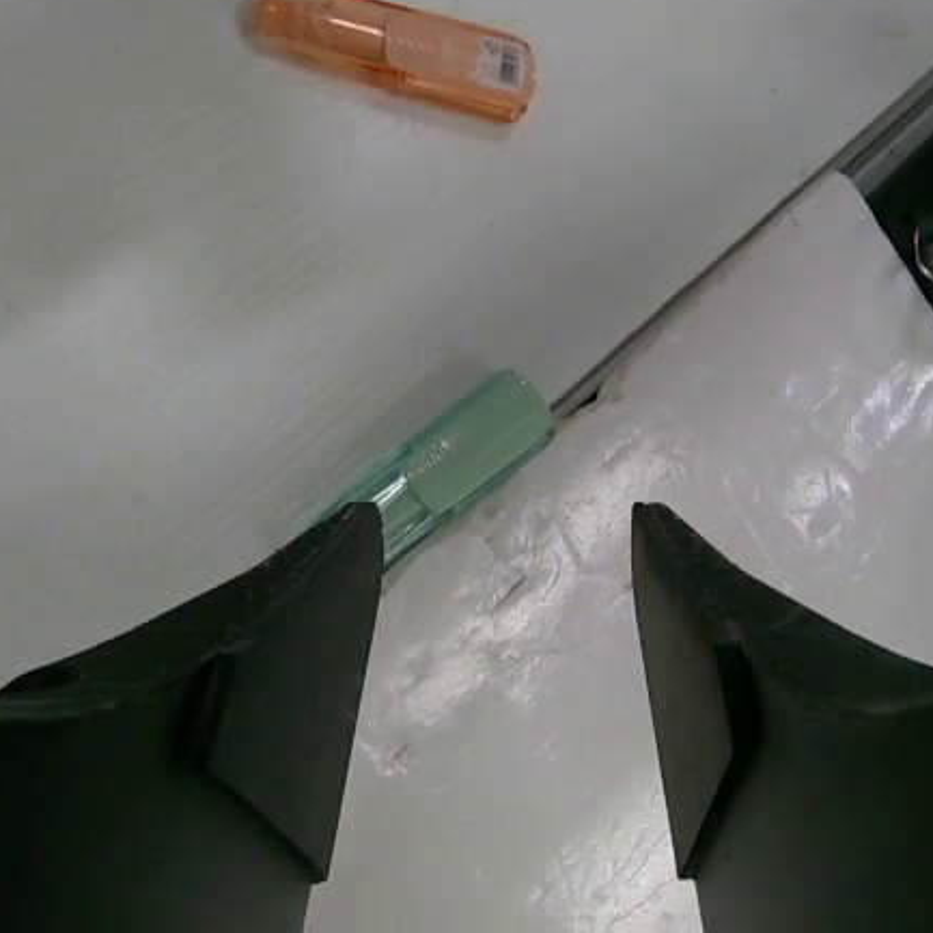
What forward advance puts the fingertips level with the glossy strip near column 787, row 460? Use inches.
3.9 inches from the fingertips.
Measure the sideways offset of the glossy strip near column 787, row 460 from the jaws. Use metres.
Looks like 0.097 metres to the right.
